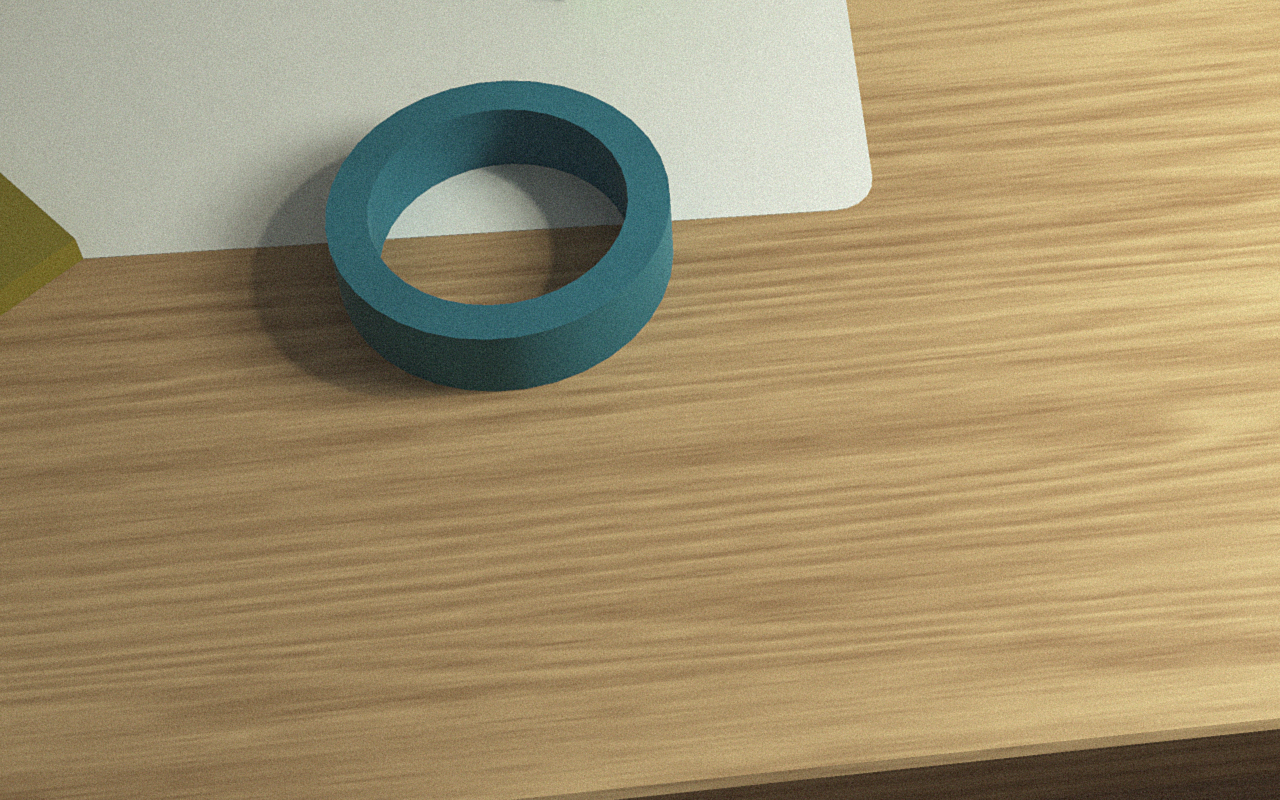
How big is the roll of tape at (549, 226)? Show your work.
True span ≈ 9.8 cm
Edges: (334, 269), (670, 202)
Span in the image = √((670 − 334)² + (269 − 202)²) = 343 px
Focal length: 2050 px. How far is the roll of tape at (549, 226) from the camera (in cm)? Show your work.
Depth = focal length × true span ÷ span in the image = 2050 × 9.8 ÷ 343 = 58.6 cm
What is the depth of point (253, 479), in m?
0.572
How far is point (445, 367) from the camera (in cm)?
58.0
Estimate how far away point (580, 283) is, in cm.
57.6
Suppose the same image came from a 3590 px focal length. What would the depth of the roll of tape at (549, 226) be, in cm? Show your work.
Depth = focal length × true span ÷ span in the image = 3590 × 9.8 ÷ 343 = 102.6 cm
